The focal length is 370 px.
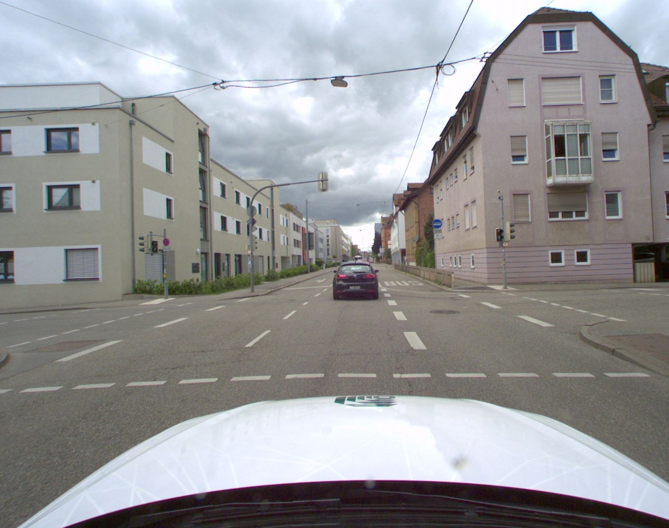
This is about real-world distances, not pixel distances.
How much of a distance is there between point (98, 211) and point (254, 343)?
16.4m

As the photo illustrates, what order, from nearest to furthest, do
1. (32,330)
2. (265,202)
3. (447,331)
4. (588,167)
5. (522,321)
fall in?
1. (447,331)
2. (522,321)
3. (32,330)
4. (588,167)
5. (265,202)

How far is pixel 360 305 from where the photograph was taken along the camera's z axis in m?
12.2

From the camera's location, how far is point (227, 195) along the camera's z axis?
3377cm

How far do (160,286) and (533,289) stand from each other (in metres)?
17.7

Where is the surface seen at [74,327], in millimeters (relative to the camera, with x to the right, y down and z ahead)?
(-7041, 1718, 10776)

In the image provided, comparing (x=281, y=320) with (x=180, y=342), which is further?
(x=281, y=320)

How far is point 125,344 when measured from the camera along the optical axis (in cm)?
788

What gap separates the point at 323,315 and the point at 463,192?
14656 mm

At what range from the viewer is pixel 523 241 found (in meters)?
17.5

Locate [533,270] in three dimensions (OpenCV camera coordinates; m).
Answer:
(9.71, 0.31, 17.46)

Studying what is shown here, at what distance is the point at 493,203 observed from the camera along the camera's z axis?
693 inches

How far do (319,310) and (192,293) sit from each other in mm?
10127

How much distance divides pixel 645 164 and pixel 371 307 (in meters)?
16.0

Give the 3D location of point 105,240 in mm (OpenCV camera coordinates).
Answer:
(-11264, -1155, 19339)

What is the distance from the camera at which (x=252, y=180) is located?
161 feet

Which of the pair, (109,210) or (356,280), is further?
(109,210)

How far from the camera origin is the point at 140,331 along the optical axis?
370 inches

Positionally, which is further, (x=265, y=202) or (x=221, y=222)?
(x=265, y=202)

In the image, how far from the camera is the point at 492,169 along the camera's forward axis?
17.6 meters

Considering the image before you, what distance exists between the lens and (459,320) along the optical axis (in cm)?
884

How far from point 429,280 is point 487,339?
17118 mm

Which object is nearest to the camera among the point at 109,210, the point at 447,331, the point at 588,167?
the point at 447,331
